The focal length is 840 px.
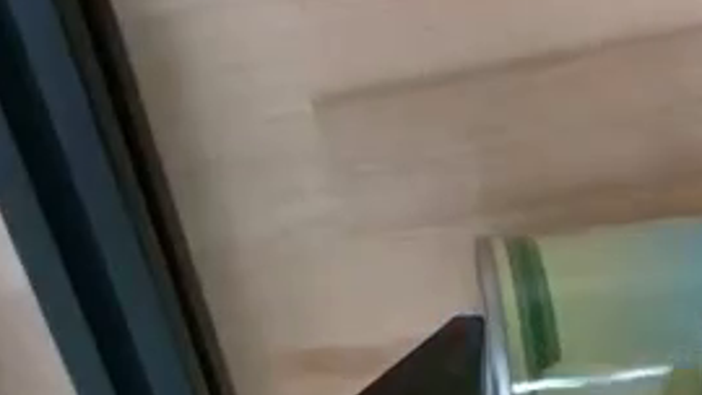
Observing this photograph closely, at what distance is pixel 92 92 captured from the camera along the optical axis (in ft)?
0.471

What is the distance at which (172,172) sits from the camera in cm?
16.2

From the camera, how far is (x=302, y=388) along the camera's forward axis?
0.179m

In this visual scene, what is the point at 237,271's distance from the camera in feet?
0.556

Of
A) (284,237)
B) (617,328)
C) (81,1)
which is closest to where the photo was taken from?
(617,328)

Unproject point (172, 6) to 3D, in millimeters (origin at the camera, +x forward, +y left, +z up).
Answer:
(151, 29, 32)

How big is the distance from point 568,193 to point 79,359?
0.307ft

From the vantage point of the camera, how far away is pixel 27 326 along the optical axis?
176mm

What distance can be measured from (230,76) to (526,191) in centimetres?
5.8

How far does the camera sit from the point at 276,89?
155mm

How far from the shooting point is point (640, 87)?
0.150m

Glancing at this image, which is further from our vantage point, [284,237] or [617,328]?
[284,237]

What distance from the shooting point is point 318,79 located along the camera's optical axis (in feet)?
0.504

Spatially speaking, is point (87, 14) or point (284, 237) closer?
point (87, 14)

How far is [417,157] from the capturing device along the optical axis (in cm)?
15.8

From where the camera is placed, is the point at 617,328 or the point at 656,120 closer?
the point at 617,328

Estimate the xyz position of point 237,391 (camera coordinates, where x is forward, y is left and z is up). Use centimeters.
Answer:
(18.0, 2.2, -4.0)

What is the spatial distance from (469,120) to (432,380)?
0.260 feet

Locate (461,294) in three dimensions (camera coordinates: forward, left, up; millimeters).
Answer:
(169, -22, -20)

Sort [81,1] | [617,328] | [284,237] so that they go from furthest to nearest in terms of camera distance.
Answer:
[284,237] → [81,1] → [617,328]

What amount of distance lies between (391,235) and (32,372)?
76 mm

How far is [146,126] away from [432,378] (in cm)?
9.1
